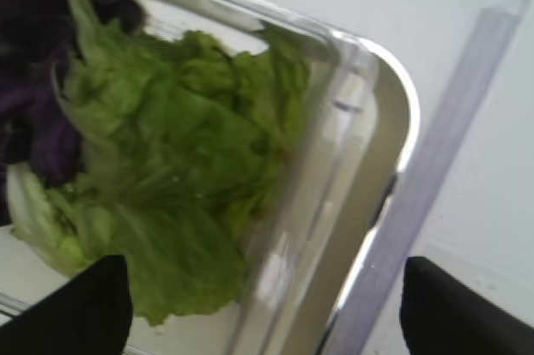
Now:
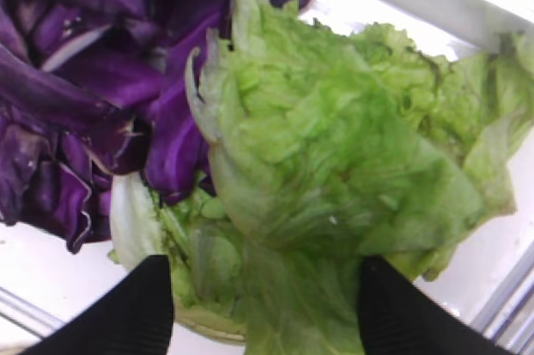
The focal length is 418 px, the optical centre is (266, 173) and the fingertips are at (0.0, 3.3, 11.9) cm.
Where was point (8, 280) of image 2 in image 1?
out of view
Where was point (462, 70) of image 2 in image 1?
[261, 61]
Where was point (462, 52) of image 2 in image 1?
[261, 48]
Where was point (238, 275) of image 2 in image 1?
[114, 234]
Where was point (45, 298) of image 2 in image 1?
out of view
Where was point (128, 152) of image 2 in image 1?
[10, 144]
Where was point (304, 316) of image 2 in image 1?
[164, 257]
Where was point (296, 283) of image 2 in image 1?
[155, 232]
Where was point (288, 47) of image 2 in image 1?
[116, 52]
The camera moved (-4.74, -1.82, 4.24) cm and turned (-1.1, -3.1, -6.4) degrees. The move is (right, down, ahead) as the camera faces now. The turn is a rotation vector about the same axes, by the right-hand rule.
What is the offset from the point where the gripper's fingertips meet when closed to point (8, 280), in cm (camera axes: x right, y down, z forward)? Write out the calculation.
Match in image 1: out of view, so can't triangulate
Depth ≈ 18.4 cm
Right of the camera = (x − centre x) × depth ÷ focal length = (8 − 266) × 18.4 ÷ 418 = -11.4 cm
Down from the camera = (y − centre y) × depth ÷ focal length = (280 − 173) × 18.4 ÷ 418 = 4.7 cm
From the fingertips = (right, down, depth) − fingertips = (-11.4, 4.7, 18.4) − (0.0, 3.3, 11.9) = (-11.4, 1.4, 6.5) cm
Between the fingers? no
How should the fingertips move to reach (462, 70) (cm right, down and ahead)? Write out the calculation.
Match in image 1: (261, 61)
Lens distortion: small
With the camera's turn undone = (261, 61) rotated by (1.1, 3.1, 6.4) degrees = (297, 54)
Disparity in x = 297 − 462 = -165 px
Pixels from centre = 297 − 266 = 31 px
Depth = (focal length × move right − pixels from centre × move ahead) ÷ disparity = (418 × (-4.74) − 31 × 4.24) ÷ (-165) = (-1981.32 − 131.44) ÷ (-165) = -2112.76 ÷ (-165) = 12.8 cm
Right of the camera = (x − centre x) × depth ÷ focal length = (462 − 266) × 12.8 ÷ 418 = 6.0 cm
Down from the camera = (y − centre y) × depth ÷ focal length = (70 − 173) × 12.8 ÷ 418 = -3.2 cm
From the fingertips = (right, down, depth) − fingertips = (6.0, -3.2, 12.8) − (0.0, 3.3, 11.9) = (6.0, -6.5, 0.9) cm
Between the fingers? no
